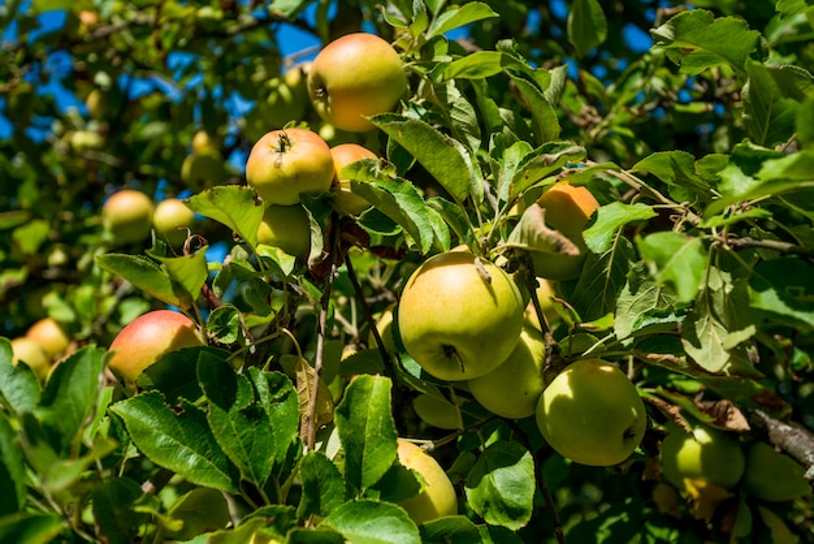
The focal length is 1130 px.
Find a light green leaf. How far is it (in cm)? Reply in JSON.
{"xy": [367, 430], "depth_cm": 61.0}
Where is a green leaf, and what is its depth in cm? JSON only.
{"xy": [177, 440], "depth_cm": 61.1}
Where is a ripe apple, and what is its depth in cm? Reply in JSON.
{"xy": [459, 316], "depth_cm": 62.7}
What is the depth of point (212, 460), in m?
0.615
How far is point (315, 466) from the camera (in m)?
0.593
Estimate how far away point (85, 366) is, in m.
0.562
